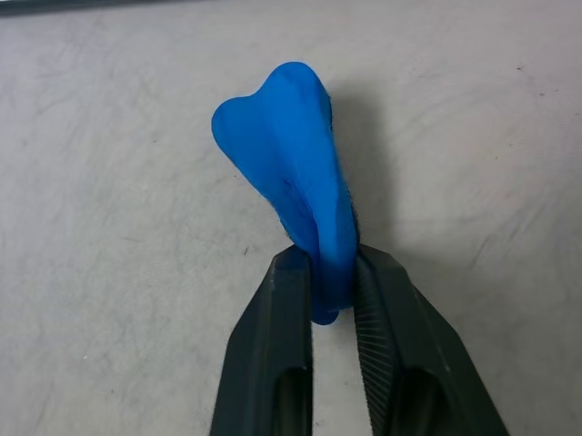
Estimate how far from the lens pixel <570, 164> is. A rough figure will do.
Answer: around 106 mm
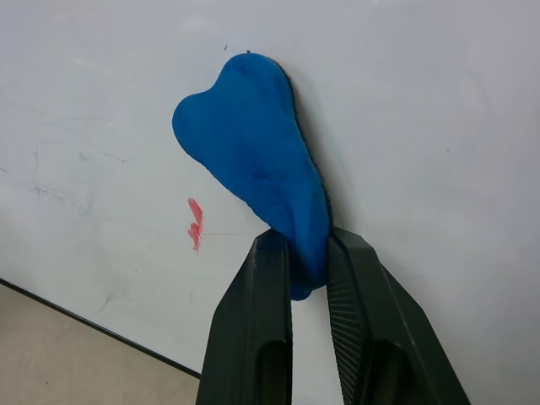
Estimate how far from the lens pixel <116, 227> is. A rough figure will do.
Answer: around 152 mm
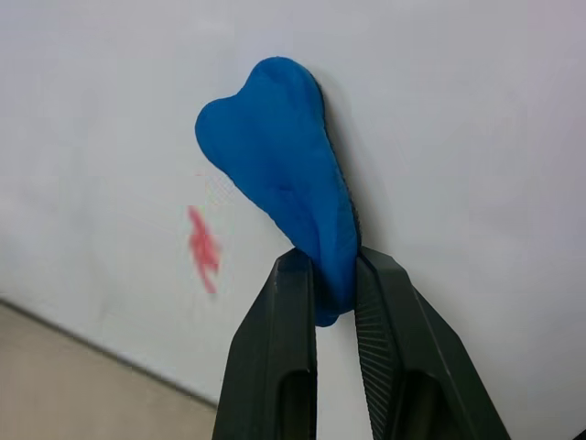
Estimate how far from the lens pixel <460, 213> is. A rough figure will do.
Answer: around 101 mm
